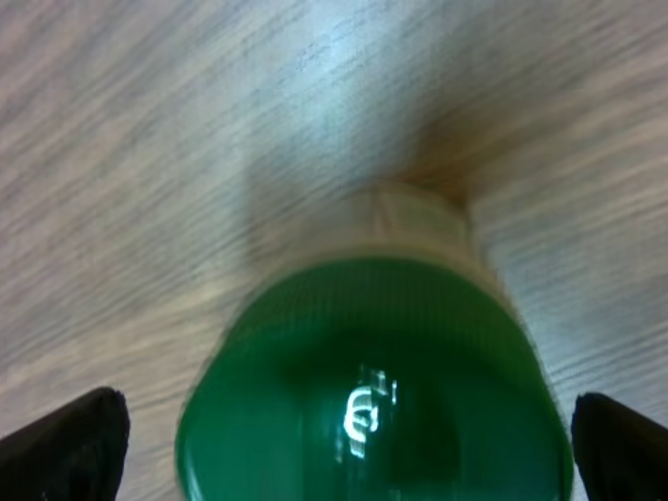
How far apart sideways are the gripper tips and the green-capped bottle, and in what direction, in cm? -> 0.2 centimeters right.
